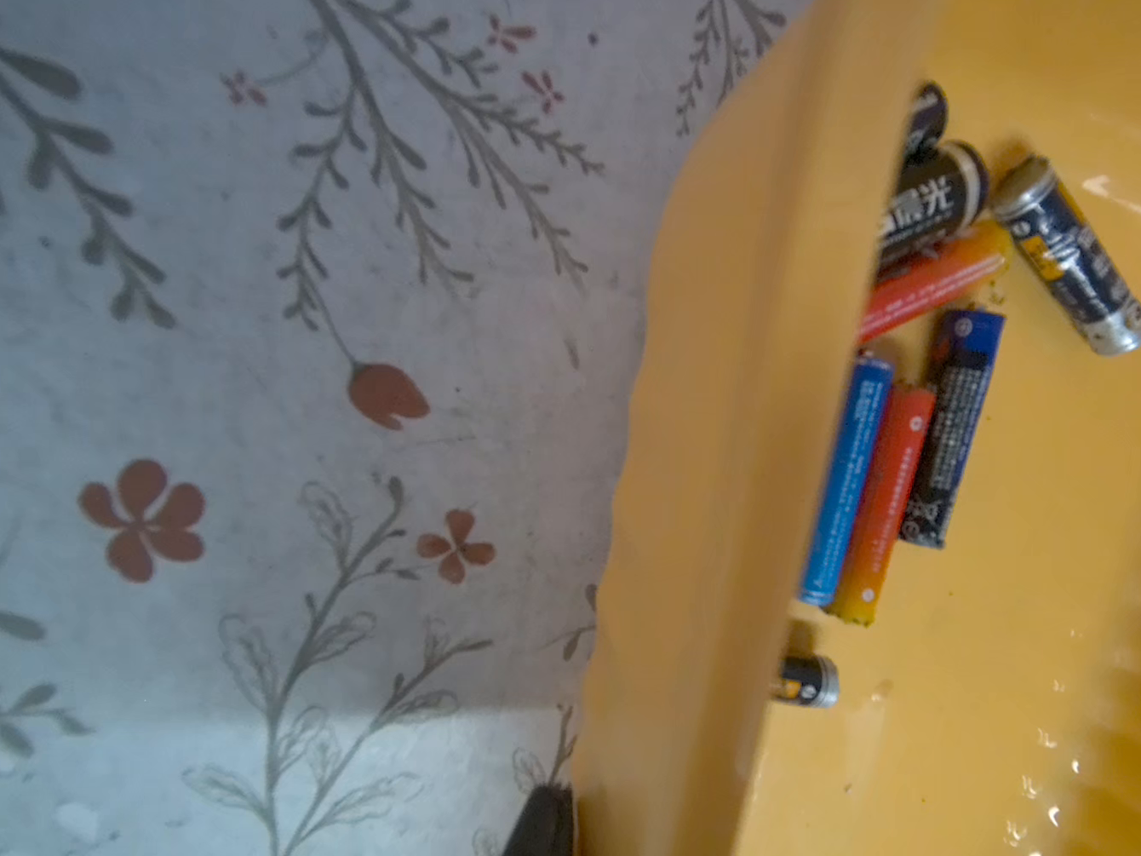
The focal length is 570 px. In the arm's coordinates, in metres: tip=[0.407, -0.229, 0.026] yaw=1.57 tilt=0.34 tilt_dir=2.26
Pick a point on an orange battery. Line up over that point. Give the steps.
Orange battery: at (908, 415)
Spot straight below the gripper: (598, 731)
Error right in the image ≈ 0.059 m
Error up in the image ≈ 0.058 m
Image right, in the arm's axes = (cos(yaw), sin(yaw)) = (cos(1.57), sin(1.57)) = (0.001, 1.000)
Image up, in the arm's axes = (-sin(yaw), cos(yaw)) = (-1.000, 0.001)
Move = error right × image right + error up × image up = 0.059 × (0.001, 1.000) + 0.058 × (-1.000, 0.001) = (-0.058, 0.059) m
Goal = tip + move = (0.407, -0.229) + (-0.058, 0.059) = (0.349, -0.170) m
Distance to move = √((-0.058)² + 0.059²) = 0.083 m
Lined up already (within 0.02 m)? 0.083 ≥ 0.02, so no
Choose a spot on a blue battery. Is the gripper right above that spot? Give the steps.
Blue battery: at (874, 376)
Spot straight below the gripper: (598, 731)
Error right in the image ≈ 0.052 m
Error up in the image ≈ 0.065 m
Image right, in the arm's axes = (cos(yaw), sin(yaw)) = (cos(1.57), sin(1.57)) = (0.001, 1.000)
Image up, in the arm's axes = (-sin(yaw), cos(yaw)) = (-1.000, 0.001)
Move = error right × image right + error up × image up = 0.052 × (0.001, 1.000) + 0.065 × (-1.000, 0.001) = (-0.065, 0.052) m
Goal = tip + move = (0.407, -0.229) + (-0.065, 0.052) = (0.342, -0.177) m
Distance to move = √((-0.065)² + 0.052²) = 0.083 m
Lined up (within 0.02 m)? 0.083 ≥ 0.02, so no
